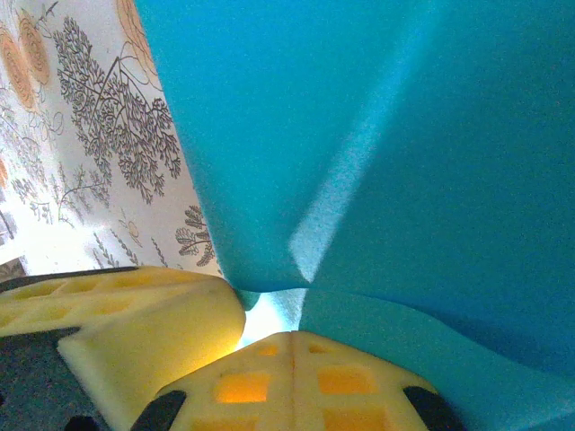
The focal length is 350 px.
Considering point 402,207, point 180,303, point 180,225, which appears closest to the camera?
point 402,207

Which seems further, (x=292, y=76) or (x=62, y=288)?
(x=62, y=288)

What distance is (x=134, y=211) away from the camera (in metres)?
0.138

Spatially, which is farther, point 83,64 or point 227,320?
point 83,64

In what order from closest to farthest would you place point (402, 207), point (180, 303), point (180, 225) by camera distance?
point (402, 207) < point (180, 303) < point (180, 225)

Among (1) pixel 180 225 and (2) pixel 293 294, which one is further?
(1) pixel 180 225

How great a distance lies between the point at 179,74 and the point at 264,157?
0.033 metres

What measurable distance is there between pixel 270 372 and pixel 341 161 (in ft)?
0.142

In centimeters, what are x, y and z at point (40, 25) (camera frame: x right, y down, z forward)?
(-9.8, -7.4, 13.6)

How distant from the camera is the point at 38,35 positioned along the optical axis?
14.2 cm

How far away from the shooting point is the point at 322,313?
8.1cm

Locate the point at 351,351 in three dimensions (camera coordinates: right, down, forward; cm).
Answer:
(1.4, 3.0, 7.7)

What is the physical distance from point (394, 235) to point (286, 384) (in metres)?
0.034

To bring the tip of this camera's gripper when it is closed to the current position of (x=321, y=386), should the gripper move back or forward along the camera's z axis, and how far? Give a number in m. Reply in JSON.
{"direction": "back", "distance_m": 0.028}

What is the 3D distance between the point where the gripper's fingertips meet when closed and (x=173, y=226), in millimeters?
57

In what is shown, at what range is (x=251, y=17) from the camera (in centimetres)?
6.4

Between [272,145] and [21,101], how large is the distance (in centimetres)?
19.6

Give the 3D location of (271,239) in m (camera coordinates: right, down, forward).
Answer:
(-0.004, 0.006, 0.083)

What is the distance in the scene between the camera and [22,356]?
63 mm

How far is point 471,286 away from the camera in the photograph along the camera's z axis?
0.054 metres

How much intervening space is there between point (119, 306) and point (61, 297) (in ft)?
0.059

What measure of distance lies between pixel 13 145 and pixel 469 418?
12.13 inches

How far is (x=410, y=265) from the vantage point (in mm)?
60

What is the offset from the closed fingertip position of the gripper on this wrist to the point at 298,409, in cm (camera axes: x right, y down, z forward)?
(0.0, -0.4, -3.6)

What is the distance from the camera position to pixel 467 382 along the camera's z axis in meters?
0.059

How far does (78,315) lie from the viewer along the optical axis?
0.077 metres

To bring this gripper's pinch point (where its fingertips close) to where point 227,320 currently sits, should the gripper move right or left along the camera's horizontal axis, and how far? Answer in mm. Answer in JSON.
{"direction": "left", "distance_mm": 17}
